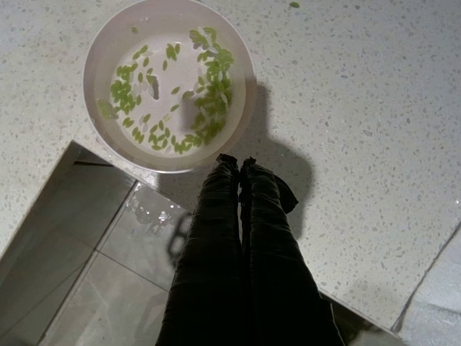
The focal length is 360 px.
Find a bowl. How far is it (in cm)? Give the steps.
Location: (170, 83)
Edge pixels: (83, 86), (256, 86)
Size in pixels = 256 - 83 = 173 px
Real size ~ 12.0 cm
Depth = focal length * real size / size in pixels = 360 * 12.0 / 173 = 25.0 cm
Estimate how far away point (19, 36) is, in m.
0.279
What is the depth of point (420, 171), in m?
0.303
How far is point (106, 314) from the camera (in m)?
1.269
